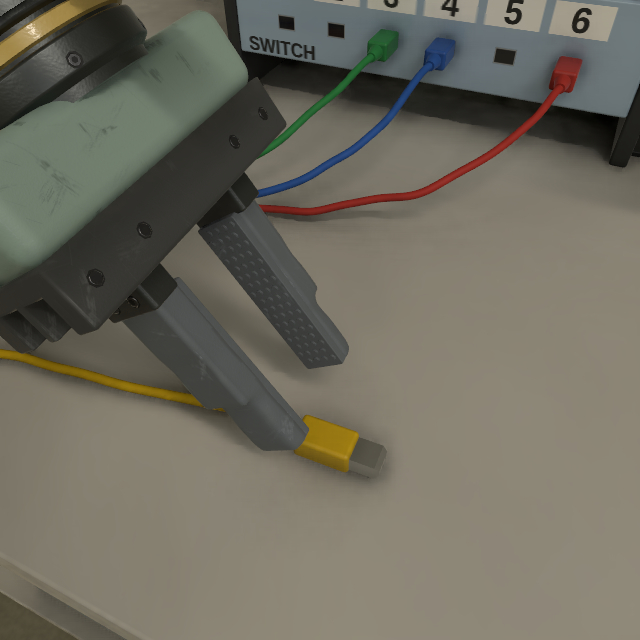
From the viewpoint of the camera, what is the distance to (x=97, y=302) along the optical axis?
14.0cm

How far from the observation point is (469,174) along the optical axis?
1.321 feet

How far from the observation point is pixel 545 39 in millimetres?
371

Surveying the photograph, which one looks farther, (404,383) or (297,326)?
(404,383)

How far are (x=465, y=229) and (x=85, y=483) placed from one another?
10.15 inches

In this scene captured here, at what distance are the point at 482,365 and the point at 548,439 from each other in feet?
0.156

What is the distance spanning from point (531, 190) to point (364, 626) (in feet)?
0.982

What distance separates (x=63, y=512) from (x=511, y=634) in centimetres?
17.9

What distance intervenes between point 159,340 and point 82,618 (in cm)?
59.7

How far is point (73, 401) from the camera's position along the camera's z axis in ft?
0.893

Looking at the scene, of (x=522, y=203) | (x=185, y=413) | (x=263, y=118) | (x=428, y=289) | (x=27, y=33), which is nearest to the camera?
(x=27, y=33)

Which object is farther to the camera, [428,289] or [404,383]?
[428,289]

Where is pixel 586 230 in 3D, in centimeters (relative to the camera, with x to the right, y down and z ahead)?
(16.7, -5.6, 35.6)

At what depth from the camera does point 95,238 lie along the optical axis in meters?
0.143

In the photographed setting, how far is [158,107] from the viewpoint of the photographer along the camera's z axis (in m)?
0.164

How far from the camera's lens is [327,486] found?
23.9 cm

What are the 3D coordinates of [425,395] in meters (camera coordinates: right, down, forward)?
(0.050, 0.036, 0.271)

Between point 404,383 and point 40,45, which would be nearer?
point 40,45

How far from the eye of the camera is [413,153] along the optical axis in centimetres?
42.4

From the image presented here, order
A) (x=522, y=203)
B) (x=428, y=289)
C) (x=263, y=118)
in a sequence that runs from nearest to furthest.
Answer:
(x=263, y=118) < (x=428, y=289) < (x=522, y=203)

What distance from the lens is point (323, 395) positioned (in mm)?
272

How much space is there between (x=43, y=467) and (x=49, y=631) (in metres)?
0.972

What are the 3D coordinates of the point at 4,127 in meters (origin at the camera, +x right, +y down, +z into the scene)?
(-0.079, -0.048, 0.142)
